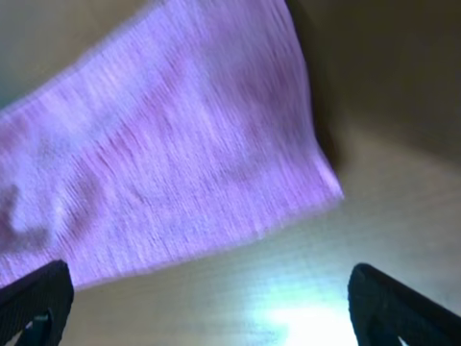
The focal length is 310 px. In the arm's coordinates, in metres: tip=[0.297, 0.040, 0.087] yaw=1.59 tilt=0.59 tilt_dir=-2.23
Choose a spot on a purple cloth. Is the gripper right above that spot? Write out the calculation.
Purple cloth: at (153, 159)
Where the gripper would land: (284, 221)
Gap right in the image ≈ -0.093 m
Gap up in the image ≈ 0.034 m
Image right, in the arm's axes = (cos(yaw), sin(yaw)) = (cos(1.59), sin(1.59)) = (-0.019, 1.000)
Image up, in the arm's axes = (-sin(yaw), cos(yaw)) = (-1.000, -0.019)
Move = gap right * image right + gap up * image up = -0.093 * (-0.019, 1.000) + 0.034 * (-1.000, -0.019) = (-0.032, -0.094) m
Goal = tip + move = (0.297, 0.040) + (-0.032, -0.094) = (0.265, -0.054) m
Length of the move = sqrt((-0.032)^2 + (-0.094)^2) = 0.099 m
Lined up (within 0.02 m)? 0.099 >= 0.02, so no
